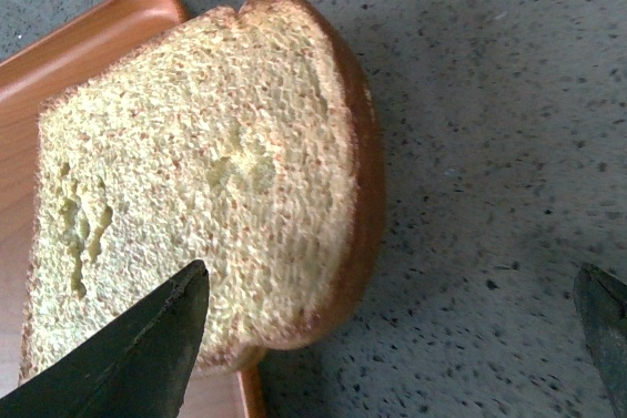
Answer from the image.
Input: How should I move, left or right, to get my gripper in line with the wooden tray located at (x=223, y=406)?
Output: Left
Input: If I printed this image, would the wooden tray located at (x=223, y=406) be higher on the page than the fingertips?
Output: No
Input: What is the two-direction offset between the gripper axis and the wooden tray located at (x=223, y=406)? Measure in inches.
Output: Left 2 inches / down 3 inches
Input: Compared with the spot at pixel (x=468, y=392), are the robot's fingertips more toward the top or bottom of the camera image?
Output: Top
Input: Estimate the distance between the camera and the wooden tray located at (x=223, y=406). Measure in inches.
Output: Roughly 6 inches
